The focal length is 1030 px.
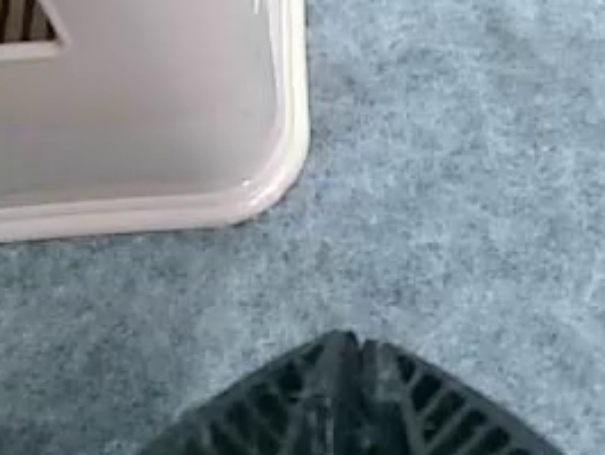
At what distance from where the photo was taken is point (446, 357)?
0.177 m

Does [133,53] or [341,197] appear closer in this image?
[133,53]

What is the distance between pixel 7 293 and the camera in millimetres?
192

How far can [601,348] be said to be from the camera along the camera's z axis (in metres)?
0.174

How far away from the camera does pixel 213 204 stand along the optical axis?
0.190 metres

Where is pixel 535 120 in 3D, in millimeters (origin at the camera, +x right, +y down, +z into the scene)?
(45, -21, 195)

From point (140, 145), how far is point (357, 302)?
46 millimetres

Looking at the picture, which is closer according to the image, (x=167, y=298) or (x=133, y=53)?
(x=133, y=53)

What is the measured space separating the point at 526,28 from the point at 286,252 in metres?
0.068

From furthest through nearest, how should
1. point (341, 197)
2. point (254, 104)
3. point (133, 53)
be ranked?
point (341, 197), point (254, 104), point (133, 53)

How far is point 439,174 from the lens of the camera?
0.629 ft

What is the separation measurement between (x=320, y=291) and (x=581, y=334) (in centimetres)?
4.6

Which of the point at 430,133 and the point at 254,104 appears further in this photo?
the point at 430,133

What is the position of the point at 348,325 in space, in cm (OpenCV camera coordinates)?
(0.8, 1.7, 18.1)

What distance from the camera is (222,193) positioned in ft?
0.620

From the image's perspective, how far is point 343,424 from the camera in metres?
0.118

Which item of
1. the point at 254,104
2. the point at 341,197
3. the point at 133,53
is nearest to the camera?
the point at 133,53

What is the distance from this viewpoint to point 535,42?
202mm

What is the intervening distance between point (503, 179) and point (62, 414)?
0.087 metres

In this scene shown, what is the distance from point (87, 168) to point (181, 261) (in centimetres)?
2.5

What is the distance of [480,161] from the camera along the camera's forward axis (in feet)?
0.631

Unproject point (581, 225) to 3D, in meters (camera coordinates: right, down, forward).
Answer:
(0.051, 0.000, 0.184)
